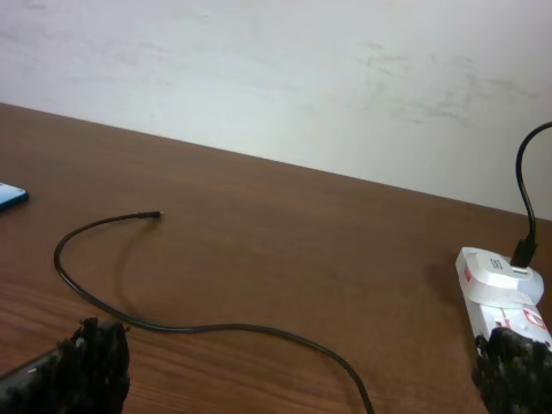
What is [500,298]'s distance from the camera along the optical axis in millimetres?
323

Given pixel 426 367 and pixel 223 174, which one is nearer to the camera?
pixel 426 367

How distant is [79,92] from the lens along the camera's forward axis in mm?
671

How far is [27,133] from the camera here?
61.5cm

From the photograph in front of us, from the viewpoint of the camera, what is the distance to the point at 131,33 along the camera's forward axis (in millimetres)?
602

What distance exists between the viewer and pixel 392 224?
1.635ft

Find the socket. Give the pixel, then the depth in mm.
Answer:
[501, 292], 321 mm

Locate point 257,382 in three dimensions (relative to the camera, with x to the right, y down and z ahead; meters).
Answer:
(-0.013, 0.129, 0.276)

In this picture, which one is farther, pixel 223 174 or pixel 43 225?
pixel 223 174

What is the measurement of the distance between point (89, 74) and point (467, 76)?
1.981 ft

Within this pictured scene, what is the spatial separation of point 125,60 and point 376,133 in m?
0.422

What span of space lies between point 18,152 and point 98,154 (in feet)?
0.329

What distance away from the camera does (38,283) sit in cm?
34.2

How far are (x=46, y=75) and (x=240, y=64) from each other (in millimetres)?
349

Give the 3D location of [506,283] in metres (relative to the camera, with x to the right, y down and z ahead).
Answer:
(0.209, 0.069, 0.319)

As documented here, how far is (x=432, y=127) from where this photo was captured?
0.555 meters

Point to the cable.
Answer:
(199,328)

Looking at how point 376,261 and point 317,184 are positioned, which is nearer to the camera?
point 376,261

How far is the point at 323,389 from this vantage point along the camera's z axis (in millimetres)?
275
